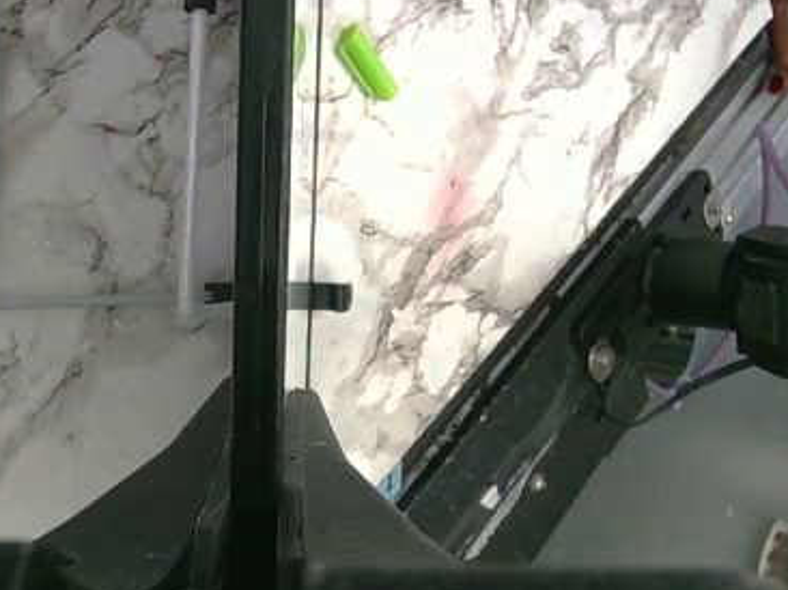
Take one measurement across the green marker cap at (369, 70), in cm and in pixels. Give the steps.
Actual size ≈ 4.3 cm
Endpoints: (342, 31), (390, 100)
Size in pixels = √((390 - 342)² + (100 - 31)²) = 84 px
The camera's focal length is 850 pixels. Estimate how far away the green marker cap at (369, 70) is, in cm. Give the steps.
Distance from the camera = focal length · actual size / size in pixels = 850 · 4.3 / 84 = 43.5 cm
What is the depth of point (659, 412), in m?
0.649
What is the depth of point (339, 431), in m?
0.442
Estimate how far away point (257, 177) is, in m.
0.090
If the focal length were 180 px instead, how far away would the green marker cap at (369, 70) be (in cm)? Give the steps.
Distance from the camera = focal length · actual size / size in pixels = 180 · 4.3 / 84 = 9.2 cm
